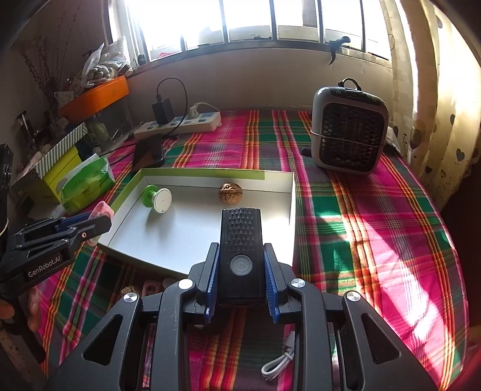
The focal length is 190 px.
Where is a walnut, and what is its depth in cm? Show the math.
Pixel: (229, 192)
Edges: (218, 193), (242, 193)
Span in pixels = 242 - 218 = 24 px
True span ≈ 3.0 cm
Distance from the camera = focal length × true span / span in pixels = 190 × 3.0 / 24 = 23.8 cm
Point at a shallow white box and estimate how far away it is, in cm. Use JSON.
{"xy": [173, 241], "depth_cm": 21.3}
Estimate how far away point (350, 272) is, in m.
0.160
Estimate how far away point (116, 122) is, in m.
0.492
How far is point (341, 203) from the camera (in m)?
0.224
